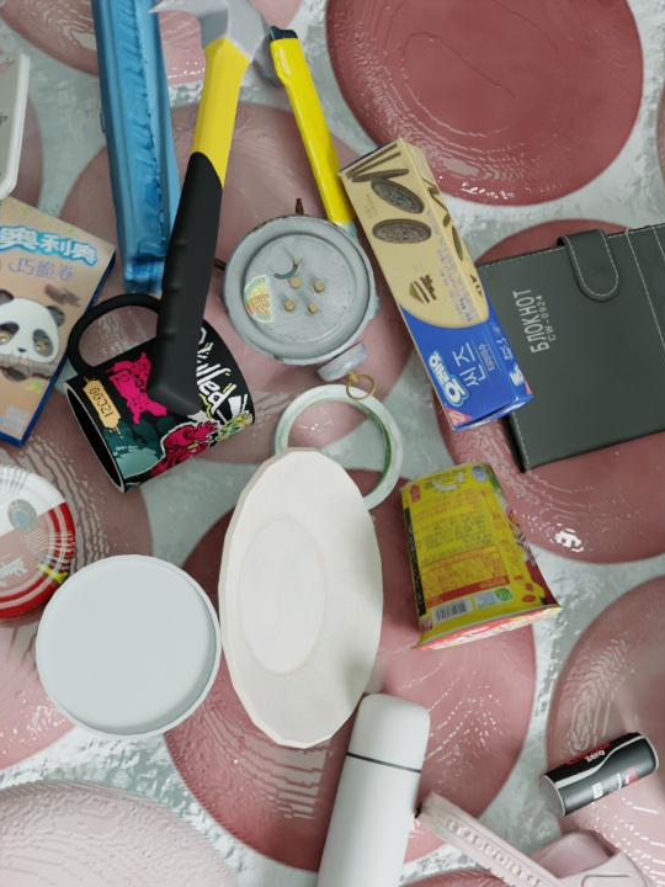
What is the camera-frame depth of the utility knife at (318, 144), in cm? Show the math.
Edge pixels: (277, 27), (347, 235)
Physical span across the view ≈ 15.9 cm
Span in pixels = √((347 - 277)² + (235 - 27)²) = 219 px
Focal length ≈ 1130 px
Distance = focal length × physical span / span in pixels = 1130 × 15.9 / 219 = 82.0 cm
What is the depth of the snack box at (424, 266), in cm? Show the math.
Edge pixels: (374, 151), (497, 419)
Physical span across the view ≈ 21.2 cm
Span in pixels = √((497 - 374)² + (419 - 151)²) = 295 px
Distance = focal length × physical span / span in pixels = 1130 × 21.2 / 295 = 81.2 cm
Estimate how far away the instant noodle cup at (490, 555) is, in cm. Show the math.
Edge pixels: (444, 469), (491, 637)
Physical span across the view ≈ 12.0 cm
Span in pixels = √((491 - 444)² + (637 - 469)²) = 174 px
Distance = focal length × physical span / span in pixels = 1130 × 12.0 / 174 = 77.9 cm
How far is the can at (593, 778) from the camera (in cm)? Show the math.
Edge pixels: (548, 798), (653, 746)
Physical span across the view ≈ 8.3 cm
Span in pixels = √((653 - 548)² + (798 - 746)²) = 117 px
Distance = focal length × physical span / span in pixels = 1130 × 8.3 / 117 = 80.2 cm
